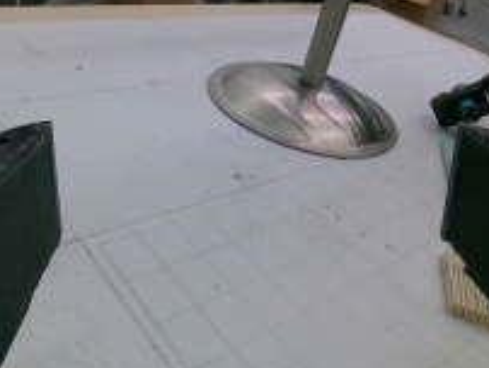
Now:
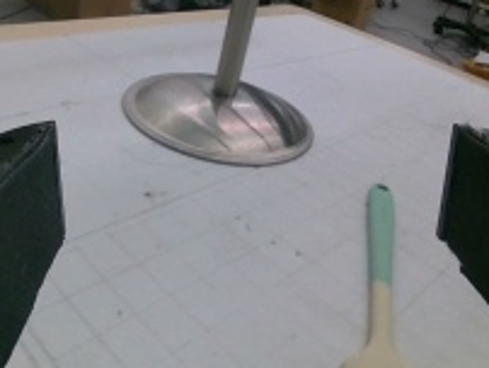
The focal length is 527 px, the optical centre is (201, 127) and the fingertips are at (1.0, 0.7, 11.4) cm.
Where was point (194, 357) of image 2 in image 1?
[292, 336]
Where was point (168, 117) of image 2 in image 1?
[253, 103]
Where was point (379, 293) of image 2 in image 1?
[473, 293]
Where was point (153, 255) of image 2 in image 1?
[246, 234]
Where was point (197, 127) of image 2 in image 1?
[282, 115]
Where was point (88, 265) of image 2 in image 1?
[184, 238]
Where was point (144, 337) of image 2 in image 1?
[241, 312]
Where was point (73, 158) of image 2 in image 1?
[165, 135]
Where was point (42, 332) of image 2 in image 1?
[144, 297]
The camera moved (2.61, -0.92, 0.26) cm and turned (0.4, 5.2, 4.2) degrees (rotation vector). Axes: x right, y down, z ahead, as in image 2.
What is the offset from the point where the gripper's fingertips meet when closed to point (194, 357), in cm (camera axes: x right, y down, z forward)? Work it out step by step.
In image 1: (292, 336)
Lens distortion: small
Without the rotation = (292, 336) rotated by (-0.4, -5.2, -4.2) degrees = (259, 332)
Shift in x = 259 - 194 = 65 px
Pixels from centre = 259 - 201 = 58 px
Depth = (focal length * move right - pixels from centre * move ahead) / shift = (527 * 2.61 - 58 * 0.26) / 65 = (1375.47 - 15.08) / 65 = 1360.39 / 65 = 20.9 cm
Right of the camera = (x - centre x) * depth / focal length = (194 - 201) * 20.9 / 527 = -0.3 cm
Down from the camera = (y - centre y) * depth / focal length = (357 - 127) * 20.9 / 527 = 9.1 cm
From the fingertips = (right, down, depth) - fingertips = (-0.3, 9.1, 20.9) - (1.0, 0.7, 11.4) = (-1.3, 8.4, 9.5) cm
Between the fingers? no
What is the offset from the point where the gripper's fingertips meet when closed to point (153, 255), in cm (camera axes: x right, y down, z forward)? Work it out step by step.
In image 1: (246, 234)
Lens distortion: small
Without the rotation = (246, 234) rotated by (-0.4, -5.2, -4.2) degrees = (206, 236)
Shift in x = 206 - 153 = 53 px
Pixels from centre = 206 - 201 = 5 px
Depth = (focal length * move right - pixels from centre * move ahead) / shift = (527 * 2.61 - 5 * 0.26) / 53 = (1375.47 - 1.3) / 53 = 1374.17 / 53 = 25.9 cm
Right of the camera = (x - centre x) * depth / focal length = (153 - 201) * 25.9 / 527 = -2.4 cm
Down from the camera = (y - centre y) * depth / focal length = (255 - 127) * 25.9 / 527 = 6.3 cm
From the fingertips = (right, down, depth) - fingertips = (-2.4, 6.3, 25.9) - (1.0, 0.7, 11.4) = (-3.4, 5.6, 14.5) cm
Between the fingers? no
